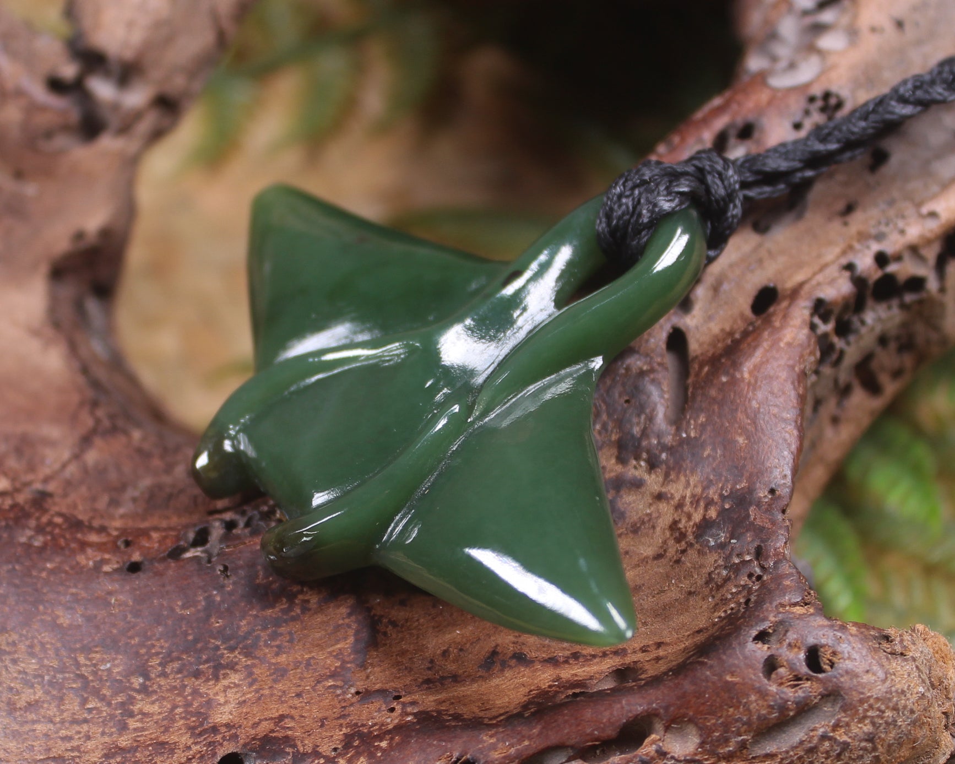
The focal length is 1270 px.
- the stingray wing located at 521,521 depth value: 0.08 metres
